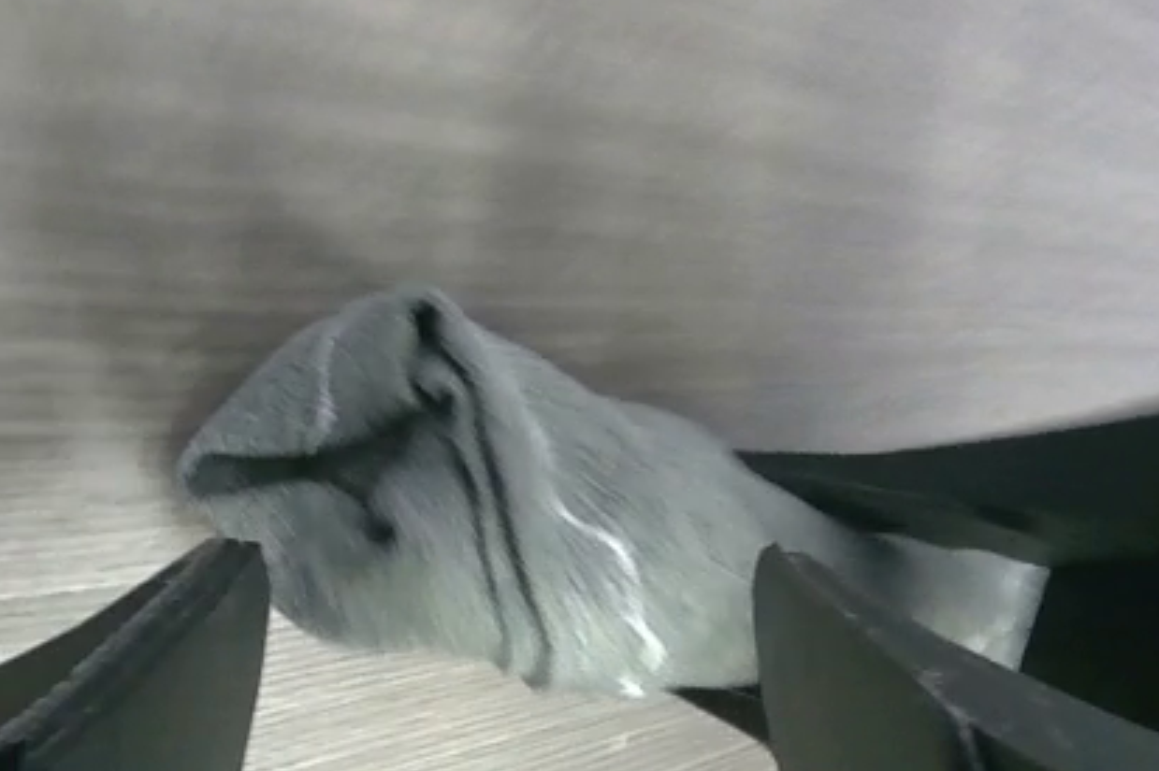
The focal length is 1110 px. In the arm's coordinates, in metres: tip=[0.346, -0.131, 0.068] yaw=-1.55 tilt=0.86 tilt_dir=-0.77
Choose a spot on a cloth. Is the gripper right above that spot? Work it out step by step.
Cloth: pixel (439, 497)
Where the gripper would land: (401, 510)
Error right in the image ≈ 0.005 m
Error up in the image ≈ 0.001 m
Image right, in the arm's axes = (cos(yaw), sin(yaw)) = (cos(-1.55), sin(-1.55)) = (0.021, -1.000)
Image up, in the arm's axes = (-sin(yaw), cos(yaw)) = (1.000, 0.021)
Move = error right · image right + error up · image up = 0.005 · (0.021, -1.000) + 0.001 · (1.000, 0.021) = (0.001, -0.005) m
New position = tip + move = (0.346, -0.131) + (0.001, -0.005) = (0.347, -0.136) m
Distance to move = √(0.001² + (-0.005)²) = 0.005 m
Lined up (within 0.02 m)? 0.005 < 0.02, so yes
